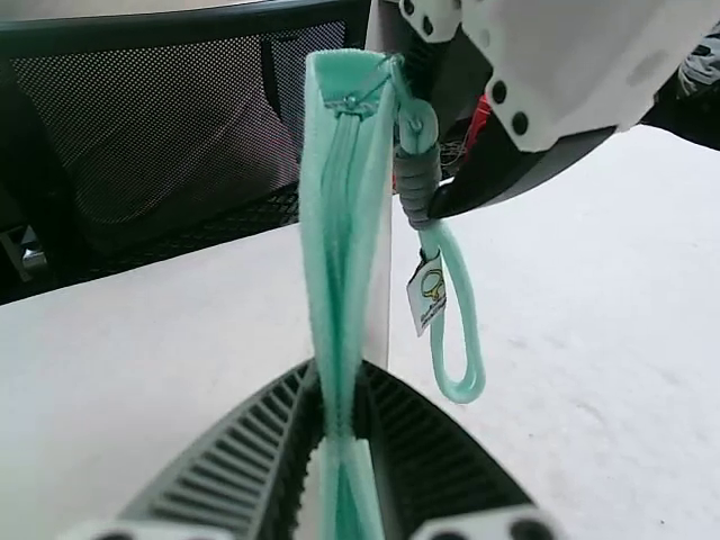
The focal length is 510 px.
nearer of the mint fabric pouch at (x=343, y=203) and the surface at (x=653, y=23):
The surface at (x=653, y=23)
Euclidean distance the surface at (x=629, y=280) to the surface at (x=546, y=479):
18.9 cm
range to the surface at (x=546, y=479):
28.6 cm
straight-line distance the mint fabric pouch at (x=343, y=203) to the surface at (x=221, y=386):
23.2 cm
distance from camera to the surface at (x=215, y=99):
60.2 cm
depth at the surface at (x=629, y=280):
39.9 cm
